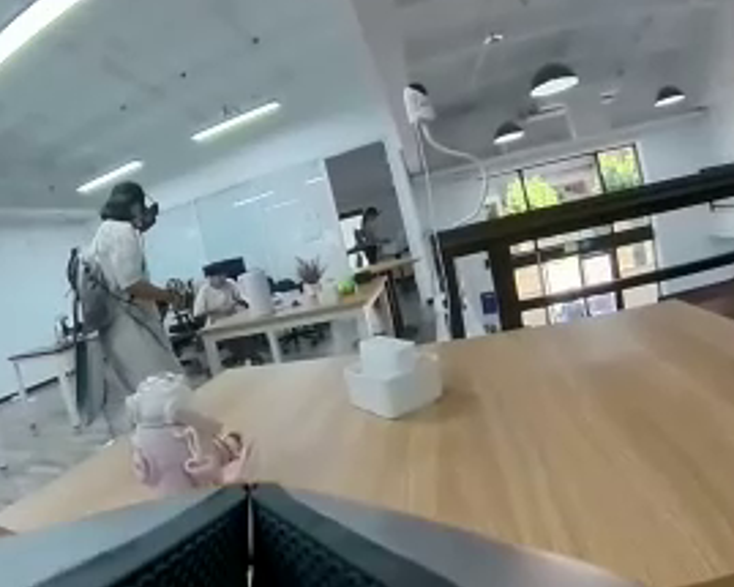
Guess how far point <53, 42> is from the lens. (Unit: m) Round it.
About 2.8 m
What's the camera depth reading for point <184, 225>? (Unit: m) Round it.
About 5.6 m
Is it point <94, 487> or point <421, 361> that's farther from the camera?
Point <421, 361>
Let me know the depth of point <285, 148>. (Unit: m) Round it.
About 5.5 m
